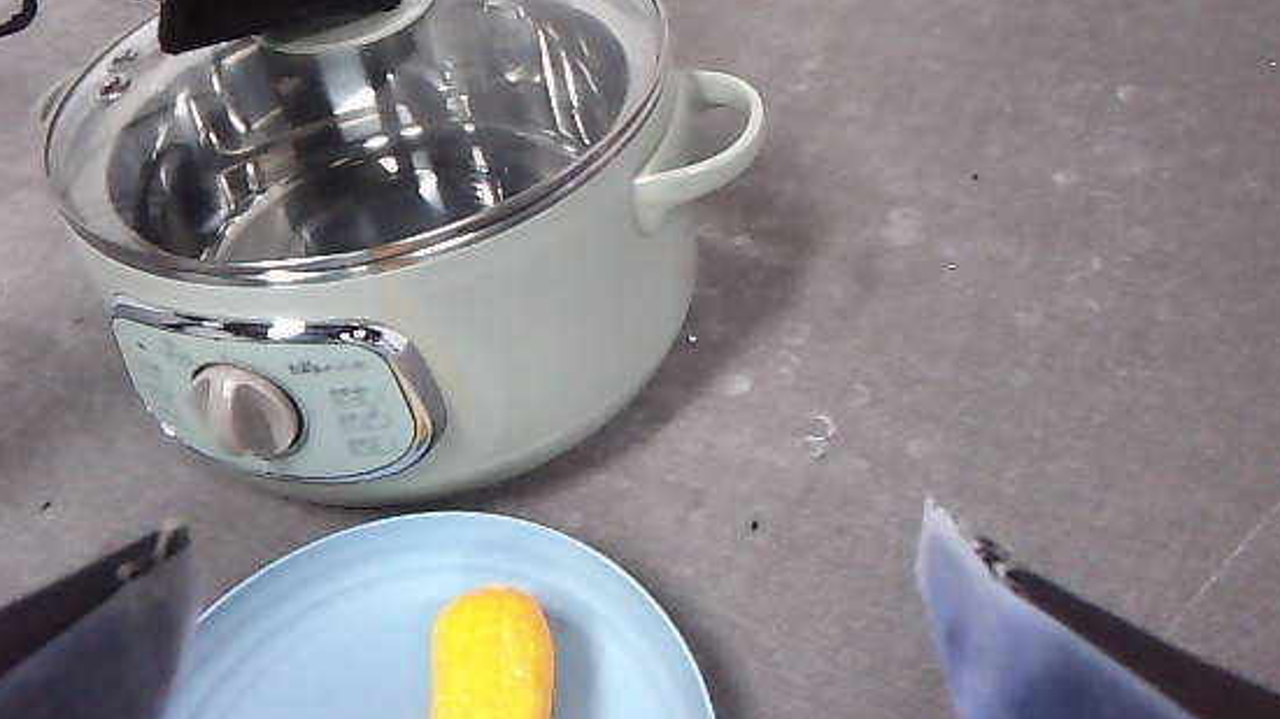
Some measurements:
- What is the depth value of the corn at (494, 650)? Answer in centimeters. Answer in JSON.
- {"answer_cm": 33.7}
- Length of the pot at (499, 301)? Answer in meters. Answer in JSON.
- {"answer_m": 0.243}
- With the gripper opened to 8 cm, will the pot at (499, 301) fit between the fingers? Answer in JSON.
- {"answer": false}
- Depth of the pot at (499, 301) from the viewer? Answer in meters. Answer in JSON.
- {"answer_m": 0.344}
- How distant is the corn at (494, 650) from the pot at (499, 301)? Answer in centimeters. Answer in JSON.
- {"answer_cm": 11.3}
